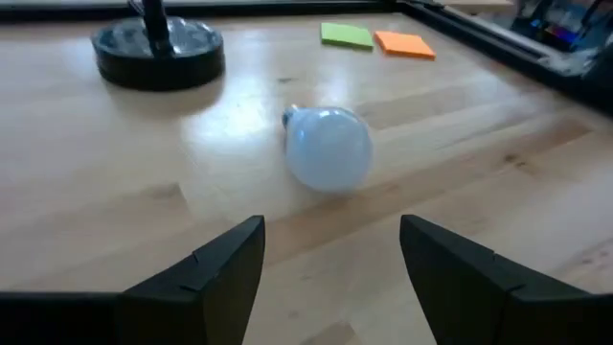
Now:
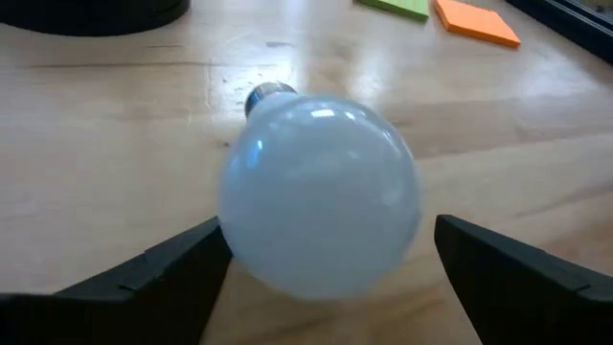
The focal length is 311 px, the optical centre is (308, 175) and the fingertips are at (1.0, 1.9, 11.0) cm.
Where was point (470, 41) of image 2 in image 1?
[403, 59]
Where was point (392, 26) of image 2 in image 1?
[351, 56]
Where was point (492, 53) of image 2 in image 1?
[418, 64]
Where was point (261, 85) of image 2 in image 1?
[287, 107]
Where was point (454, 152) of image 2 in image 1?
[398, 124]
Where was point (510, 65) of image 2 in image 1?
[430, 70]
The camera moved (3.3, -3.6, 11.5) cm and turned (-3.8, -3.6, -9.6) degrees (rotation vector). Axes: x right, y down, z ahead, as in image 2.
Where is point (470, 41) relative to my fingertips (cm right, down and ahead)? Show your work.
In image 1: (403, 59)
Lens distortion: small, but the point shifts too little to triangulate reliably
Depth by eye ≈ 27.2 cm
Right of the camera ≈ 14.3 cm
Down from the camera ≈ -11.8 cm
Offset = (right, down, depth) - fingertips = (14.3, -11.8, 27.2) - (1.0, 1.9, 11.0) = (13.3, -13.7, 16.2) cm
Between the fingers? no
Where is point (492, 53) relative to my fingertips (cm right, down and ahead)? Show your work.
In image 1: (418, 64)
Lens distortion: small
Corrected for the turn = (418, 64) rotated by (3.8, 3.6, 9.6) degrees = (463, 60)
Shift in x = 463 - 492 = -29 px
Pixels from centre = 463 - 308 = 155 px
Depth = (focal length × move right - pixels from centre × move ahead) / shift = (311 × 3.3 - 155 × 11.5) / (-29) = (1026.3 - 1782.5) / (-29) = -756.2 / (-29) = 26.1 cm
Right of the camera ≈ 15.6 cm
Down from the camera ≈ -10.4 cm
Offset = (right, down, depth) - fingertips = (15.6, -10.4, 26.1) - (1.0, 1.9, 11.0) = (14.6, -12.3, 15.1) cm
Between the fingers? no
